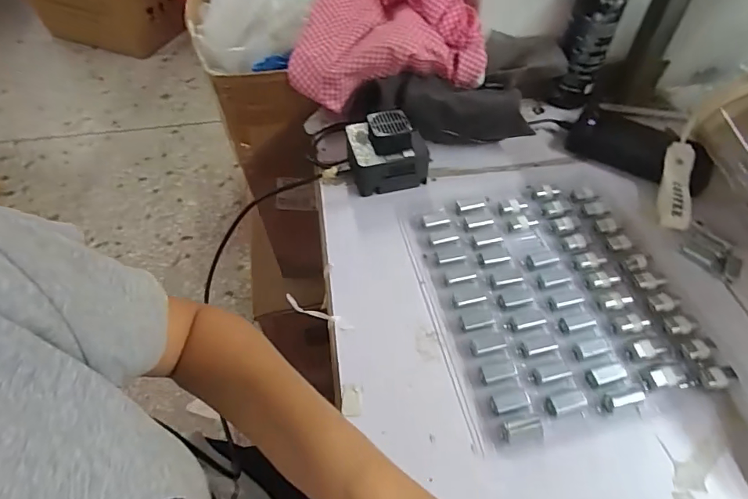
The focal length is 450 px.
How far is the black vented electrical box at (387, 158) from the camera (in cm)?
49.6
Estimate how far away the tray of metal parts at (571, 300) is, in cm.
41.1
